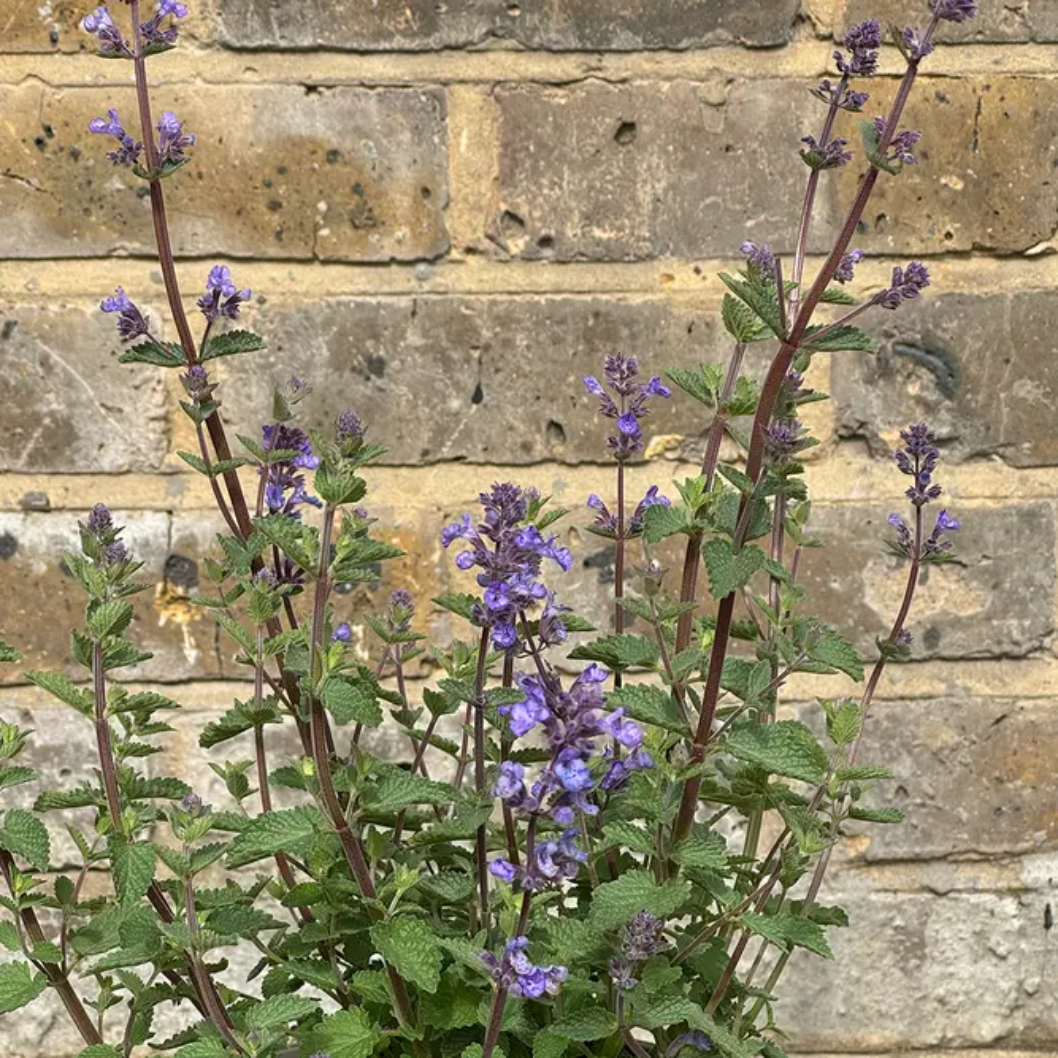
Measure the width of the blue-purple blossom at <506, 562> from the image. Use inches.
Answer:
1.3 inches
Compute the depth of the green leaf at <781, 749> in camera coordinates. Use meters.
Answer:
0.552 meters
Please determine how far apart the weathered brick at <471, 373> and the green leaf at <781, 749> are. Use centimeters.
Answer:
30.5 centimeters
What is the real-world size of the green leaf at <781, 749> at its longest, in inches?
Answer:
1.2 inches
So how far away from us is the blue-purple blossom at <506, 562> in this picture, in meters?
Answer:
0.535 meters
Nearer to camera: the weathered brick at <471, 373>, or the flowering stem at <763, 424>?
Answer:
the flowering stem
